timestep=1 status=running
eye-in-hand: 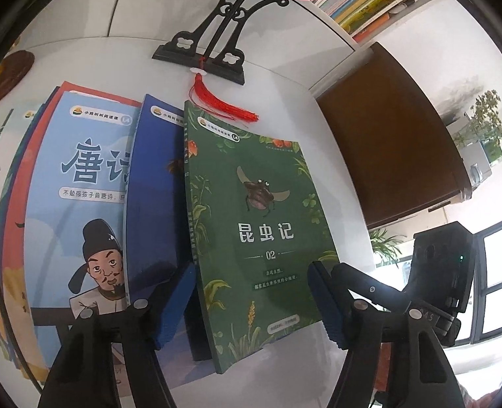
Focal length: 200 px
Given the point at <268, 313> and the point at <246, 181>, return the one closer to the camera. the point at <268, 313>
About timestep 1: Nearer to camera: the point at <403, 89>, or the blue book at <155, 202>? the blue book at <155, 202>
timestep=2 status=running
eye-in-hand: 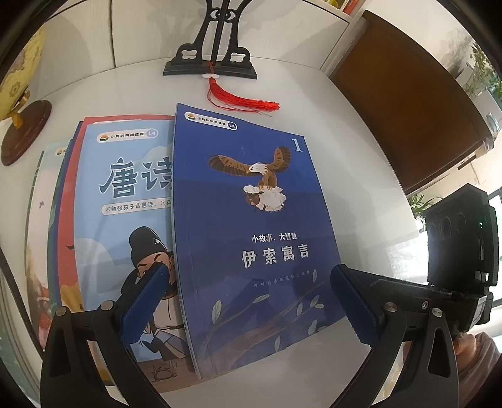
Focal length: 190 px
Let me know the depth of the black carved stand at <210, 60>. 245 mm
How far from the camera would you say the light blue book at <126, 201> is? 113 mm
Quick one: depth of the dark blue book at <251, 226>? 150 mm
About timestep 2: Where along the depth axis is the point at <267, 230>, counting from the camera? 157 mm
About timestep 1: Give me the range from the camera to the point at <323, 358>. 194 mm
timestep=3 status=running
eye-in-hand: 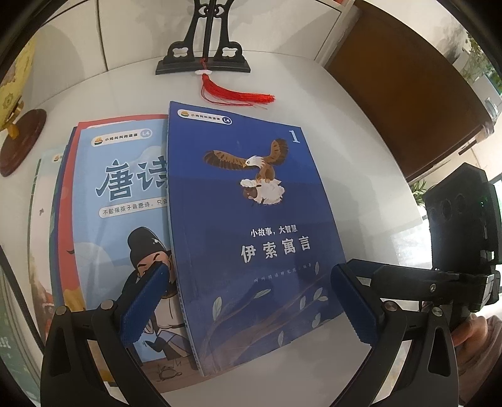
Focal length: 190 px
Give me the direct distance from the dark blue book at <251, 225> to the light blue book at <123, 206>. 96 mm
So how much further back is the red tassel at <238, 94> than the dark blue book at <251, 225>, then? 84 mm
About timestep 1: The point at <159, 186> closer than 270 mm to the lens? yep
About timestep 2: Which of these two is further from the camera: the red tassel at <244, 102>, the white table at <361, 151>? the white table
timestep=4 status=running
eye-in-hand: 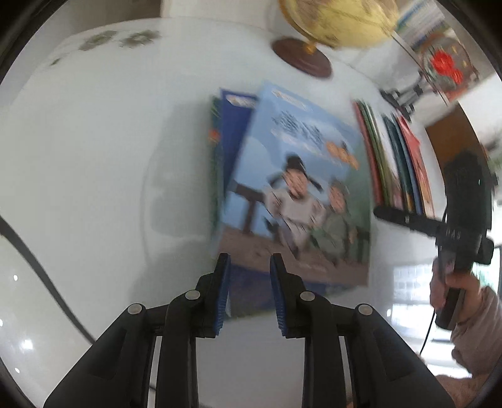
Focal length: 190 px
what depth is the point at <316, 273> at 158 mm
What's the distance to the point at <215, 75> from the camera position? 214 mm
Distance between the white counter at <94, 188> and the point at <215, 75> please 205 mm
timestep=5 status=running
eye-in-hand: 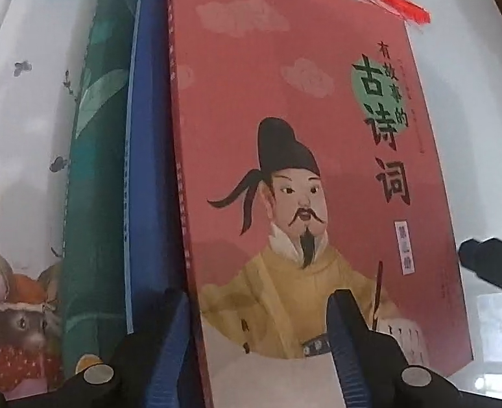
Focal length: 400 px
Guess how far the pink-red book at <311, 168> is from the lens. 162 mm
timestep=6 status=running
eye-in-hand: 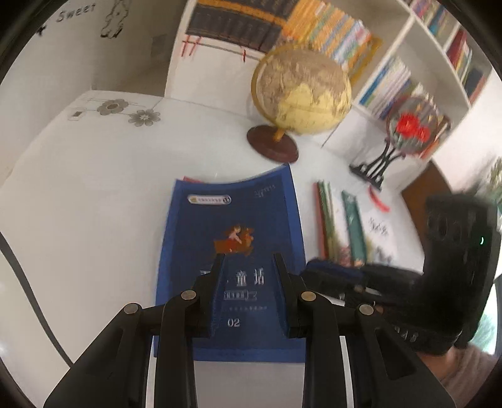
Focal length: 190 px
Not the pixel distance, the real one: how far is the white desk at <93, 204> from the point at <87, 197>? 19 mm
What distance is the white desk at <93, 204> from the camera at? 219 mm
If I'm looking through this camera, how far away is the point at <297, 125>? 325 mm
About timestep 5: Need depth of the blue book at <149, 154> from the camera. 133 mm
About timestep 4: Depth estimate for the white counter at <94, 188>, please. 141 mm
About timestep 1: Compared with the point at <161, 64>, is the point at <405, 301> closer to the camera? yep
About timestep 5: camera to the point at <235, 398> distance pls 117 mm
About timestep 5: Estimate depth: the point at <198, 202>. 131 mm
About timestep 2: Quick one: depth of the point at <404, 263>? 226 mm
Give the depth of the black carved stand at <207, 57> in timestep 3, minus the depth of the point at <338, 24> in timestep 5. 39 mm
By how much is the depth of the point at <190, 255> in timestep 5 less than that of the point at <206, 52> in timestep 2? 108 mm
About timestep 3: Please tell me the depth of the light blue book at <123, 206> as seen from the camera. 114 mm
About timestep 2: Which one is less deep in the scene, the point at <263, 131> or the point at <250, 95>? the point at <263, 131>
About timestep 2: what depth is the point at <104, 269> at 90 mm
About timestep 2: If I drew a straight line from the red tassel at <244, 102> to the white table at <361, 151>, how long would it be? 211 mm
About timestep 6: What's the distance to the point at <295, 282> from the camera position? 87 mm
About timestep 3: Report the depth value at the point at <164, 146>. 143 mm
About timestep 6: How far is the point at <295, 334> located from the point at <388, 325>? 38 mm
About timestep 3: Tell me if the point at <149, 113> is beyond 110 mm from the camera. yep
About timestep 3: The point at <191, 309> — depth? 106 mm
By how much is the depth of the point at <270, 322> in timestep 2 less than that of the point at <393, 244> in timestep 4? 117 mm
